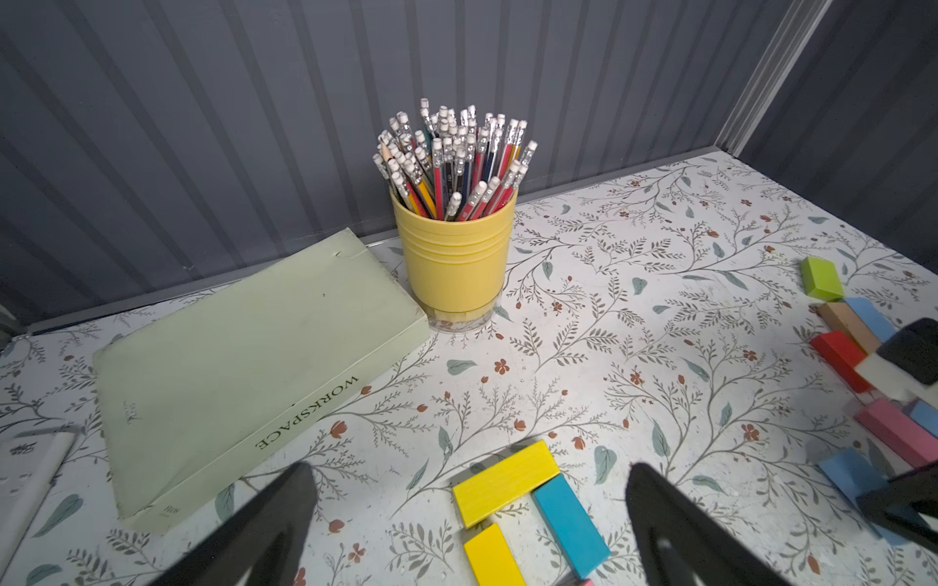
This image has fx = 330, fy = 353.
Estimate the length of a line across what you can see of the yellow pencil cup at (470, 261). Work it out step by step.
Physical size ≈ 9.8 cm
Edge pixels: (406, 265), (506, 260)
Apparent size = √((506 − 406)² + (265 − 260)²) = 100 px
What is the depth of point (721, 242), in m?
0.48
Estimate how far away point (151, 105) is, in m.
0.33
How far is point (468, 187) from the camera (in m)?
0.28
